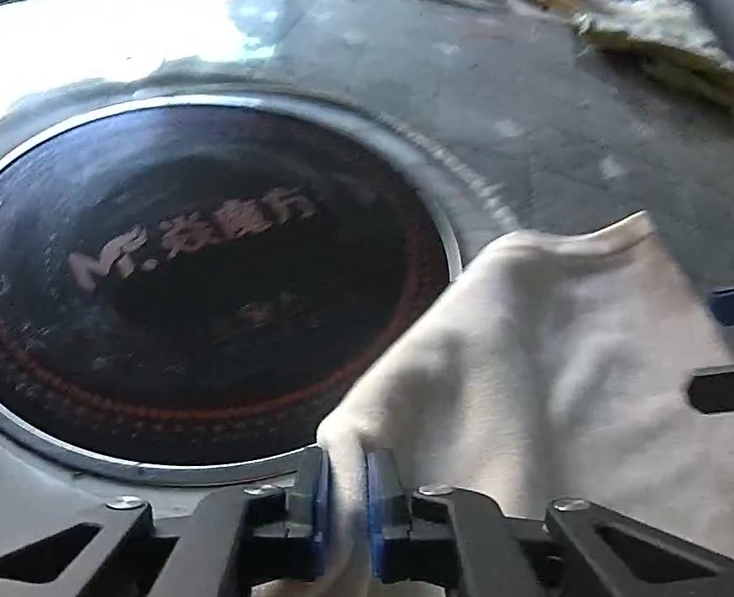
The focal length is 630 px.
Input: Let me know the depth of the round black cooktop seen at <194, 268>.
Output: The round black cooktop seen at <194, 268> sits 0.248 m from the camera.
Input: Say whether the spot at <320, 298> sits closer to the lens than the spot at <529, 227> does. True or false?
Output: True.
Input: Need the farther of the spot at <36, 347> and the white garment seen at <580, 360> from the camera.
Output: Seen from the camera, of the spot at <36, 347> and the white garment seen at <580, 360> the further one is the white garment seen at <580, 360>.
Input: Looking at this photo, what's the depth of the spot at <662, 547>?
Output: The depth at the spot at <662, 547> is 0.078 m.
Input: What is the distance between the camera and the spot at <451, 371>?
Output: The distance from the camera to the spot at <451, 371> comes out to 0.210 m.
